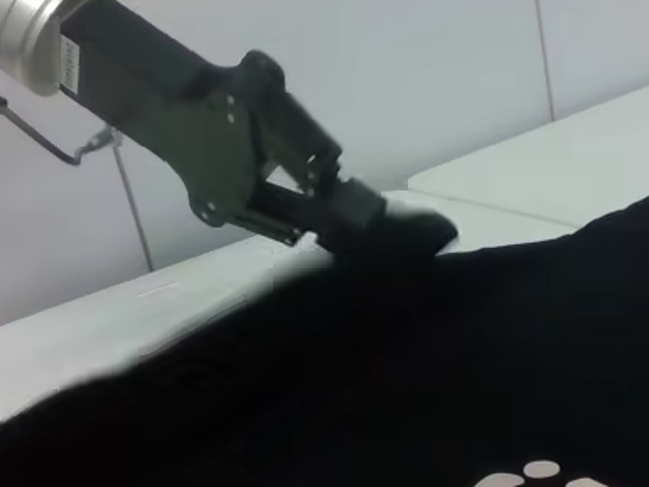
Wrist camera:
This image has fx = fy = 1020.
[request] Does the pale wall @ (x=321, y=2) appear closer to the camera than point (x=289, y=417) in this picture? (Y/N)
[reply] N
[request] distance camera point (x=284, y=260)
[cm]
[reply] 72.2 cm
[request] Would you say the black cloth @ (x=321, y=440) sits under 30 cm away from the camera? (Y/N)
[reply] N
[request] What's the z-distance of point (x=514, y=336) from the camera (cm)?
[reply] 50.7 cm
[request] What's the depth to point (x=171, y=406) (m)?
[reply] 0.497 m
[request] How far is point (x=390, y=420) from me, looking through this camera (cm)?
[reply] 45.3 cm
